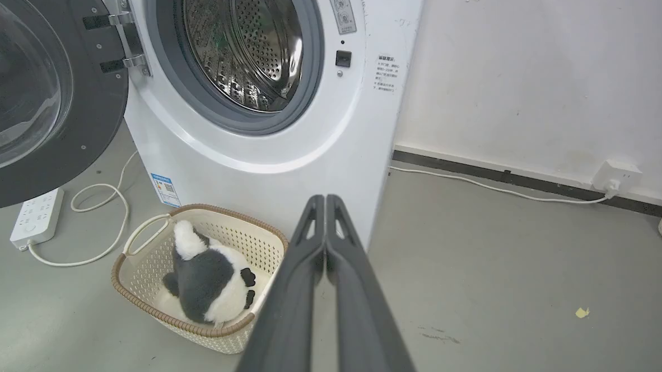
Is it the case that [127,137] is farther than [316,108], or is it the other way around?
[127,137]

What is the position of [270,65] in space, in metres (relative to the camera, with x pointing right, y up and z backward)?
(-0.184, 0.370, -0.834)

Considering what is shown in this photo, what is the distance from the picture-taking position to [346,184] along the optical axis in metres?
0.528

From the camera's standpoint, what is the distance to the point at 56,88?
42.5 centimetres

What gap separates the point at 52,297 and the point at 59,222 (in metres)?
0.282

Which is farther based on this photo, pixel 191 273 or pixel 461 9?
pixel 461 9

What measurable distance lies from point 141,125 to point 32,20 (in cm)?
27.4

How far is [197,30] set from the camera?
57.5 centimetres

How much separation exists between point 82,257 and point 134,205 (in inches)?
7.95

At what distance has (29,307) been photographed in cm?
55.4

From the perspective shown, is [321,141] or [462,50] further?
[462,50]

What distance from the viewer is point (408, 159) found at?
106.8cm

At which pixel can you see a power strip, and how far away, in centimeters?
(34,217), 72.3 centimeters

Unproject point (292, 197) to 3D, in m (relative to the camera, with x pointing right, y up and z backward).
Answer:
(-0.085, -0.024, -0.595)

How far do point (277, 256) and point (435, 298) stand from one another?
1.250 ft

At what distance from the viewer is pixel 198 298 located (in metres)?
0.500

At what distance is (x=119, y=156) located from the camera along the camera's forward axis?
3.389 feet

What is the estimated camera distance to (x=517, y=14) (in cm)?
72.2
